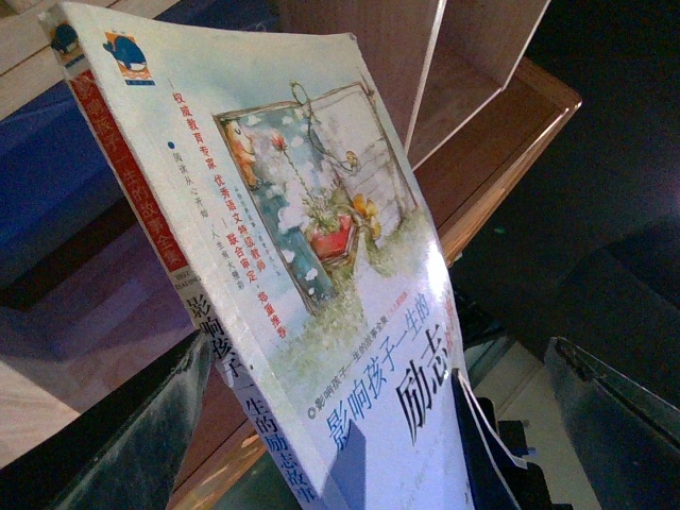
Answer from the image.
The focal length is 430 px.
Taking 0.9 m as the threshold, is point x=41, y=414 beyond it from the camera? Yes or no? No
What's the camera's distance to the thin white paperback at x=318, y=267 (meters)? 0.144 m
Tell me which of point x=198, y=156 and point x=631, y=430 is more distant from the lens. Point x=198, y=156
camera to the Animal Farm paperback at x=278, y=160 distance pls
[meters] I don't see any Animal Farm paperback in this image.
